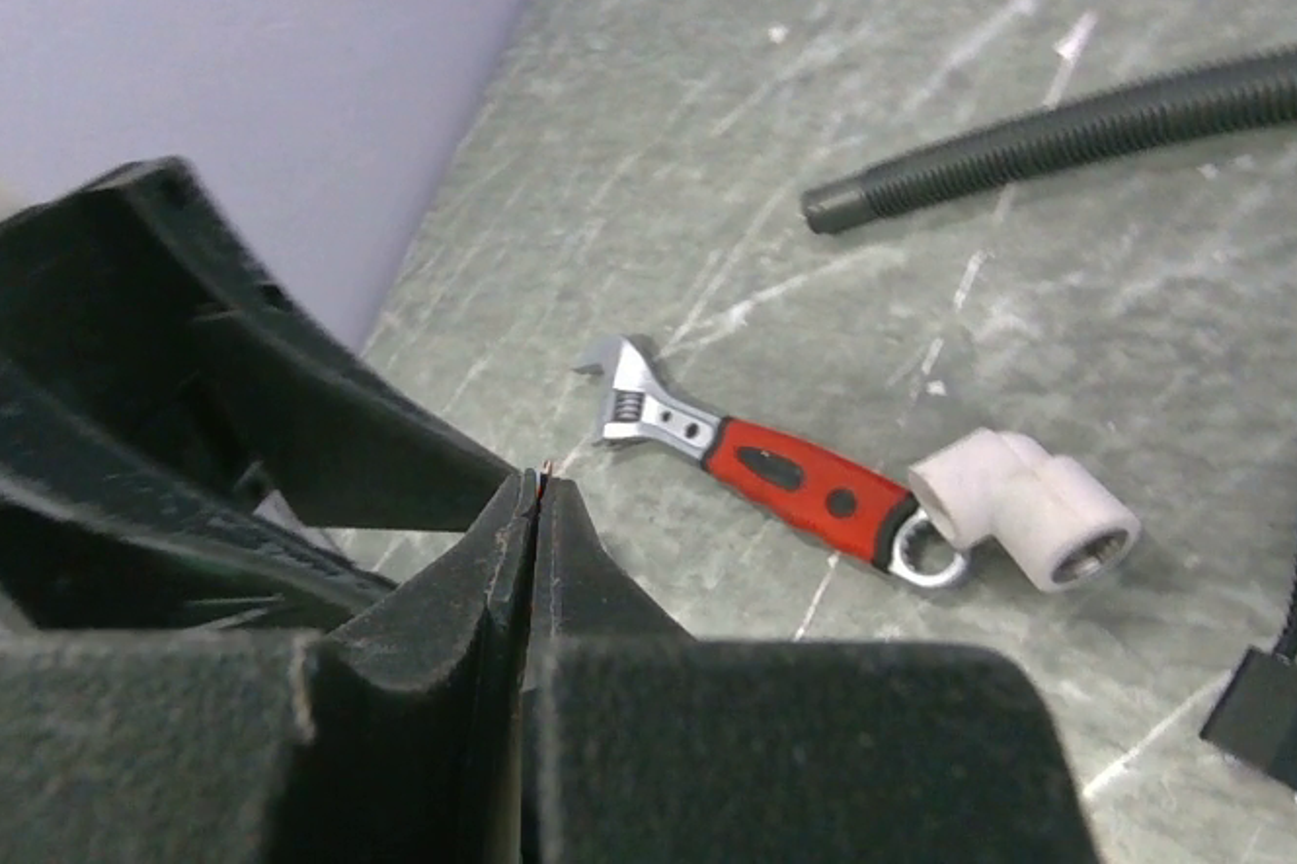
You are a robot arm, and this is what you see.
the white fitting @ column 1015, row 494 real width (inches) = 1.4
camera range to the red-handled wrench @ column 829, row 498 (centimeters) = 35.7
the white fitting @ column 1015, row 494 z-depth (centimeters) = 28.1
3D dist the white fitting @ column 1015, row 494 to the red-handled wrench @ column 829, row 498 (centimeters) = 8.6
